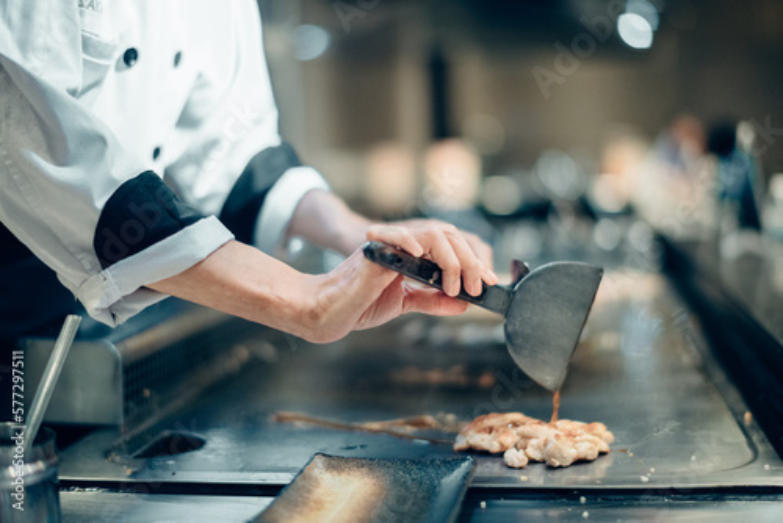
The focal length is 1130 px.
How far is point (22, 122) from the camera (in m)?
1.024
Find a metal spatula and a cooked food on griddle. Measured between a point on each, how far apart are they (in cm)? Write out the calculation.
Metal spatula: pixel (523, 307), depth ≈ 108.2 cm
Cooked food on griddle: pixel (534, 439), depth ≈ 115.9 cm
Offset across the image ≈ 13.9 cm
Depth offset = 115.9 - 108.2 = 7.7 cm
Distance = √(offset across the image² + depth offset²) = √(13.9² + 7.7²) = 15.9 cm
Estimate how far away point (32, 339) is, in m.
1.195
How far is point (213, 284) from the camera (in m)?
1.030
